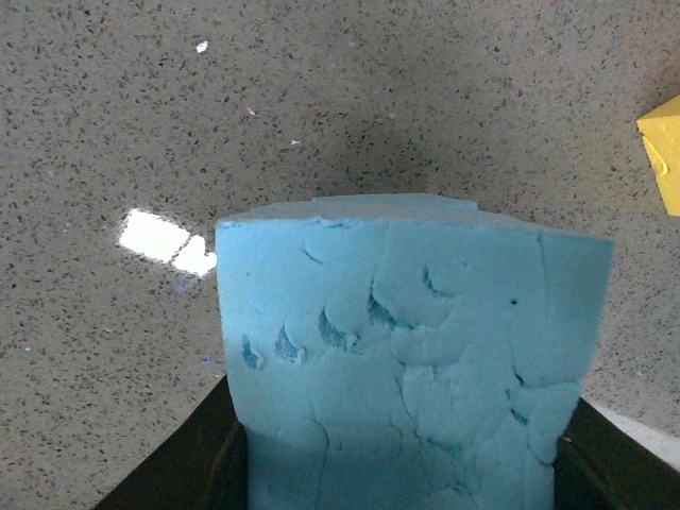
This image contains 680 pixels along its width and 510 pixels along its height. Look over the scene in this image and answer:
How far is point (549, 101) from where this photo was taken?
216 millimetres

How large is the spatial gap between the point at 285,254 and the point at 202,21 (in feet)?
0.545

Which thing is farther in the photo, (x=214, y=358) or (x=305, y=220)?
(x=214, y=358)

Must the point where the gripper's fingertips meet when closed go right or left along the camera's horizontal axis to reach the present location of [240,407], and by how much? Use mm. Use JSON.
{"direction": "left", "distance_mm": 27}

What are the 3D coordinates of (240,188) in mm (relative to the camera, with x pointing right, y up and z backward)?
(-46, 34, -199)

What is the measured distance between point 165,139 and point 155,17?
51mm

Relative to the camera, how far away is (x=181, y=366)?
0.210 meters

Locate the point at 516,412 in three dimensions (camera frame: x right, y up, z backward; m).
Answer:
(0.028, -0.024, -0.067)

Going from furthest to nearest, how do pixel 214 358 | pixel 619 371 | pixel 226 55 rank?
pixel 619 371, pixel 214 358, pixel 226 55

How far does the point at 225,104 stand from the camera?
0.627 feet

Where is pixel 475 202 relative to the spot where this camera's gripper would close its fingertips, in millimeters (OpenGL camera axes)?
(60, 49, -117)

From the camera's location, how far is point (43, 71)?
175 mm

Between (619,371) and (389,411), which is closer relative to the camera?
(389,411)

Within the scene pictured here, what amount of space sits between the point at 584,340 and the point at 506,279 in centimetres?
1.6

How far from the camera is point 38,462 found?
0.681ft

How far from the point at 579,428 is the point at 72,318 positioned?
0.684 feet

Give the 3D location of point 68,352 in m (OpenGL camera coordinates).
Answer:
(-0.129, -0.043, -0.199)

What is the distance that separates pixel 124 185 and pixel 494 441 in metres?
0.184

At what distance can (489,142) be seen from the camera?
0.214 meters

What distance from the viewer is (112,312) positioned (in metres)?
0.200

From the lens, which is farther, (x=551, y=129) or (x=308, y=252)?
(x=551, y=129)

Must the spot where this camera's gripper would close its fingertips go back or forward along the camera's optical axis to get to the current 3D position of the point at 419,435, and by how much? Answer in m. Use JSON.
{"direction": "back", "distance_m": 0.037}

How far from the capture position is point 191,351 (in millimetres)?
209

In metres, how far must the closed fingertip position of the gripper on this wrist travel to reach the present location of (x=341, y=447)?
0.039

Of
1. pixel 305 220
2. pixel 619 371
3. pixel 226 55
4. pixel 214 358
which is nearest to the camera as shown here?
pixel 305 220

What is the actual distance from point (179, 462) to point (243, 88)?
0.170m

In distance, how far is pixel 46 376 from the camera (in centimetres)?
20.0
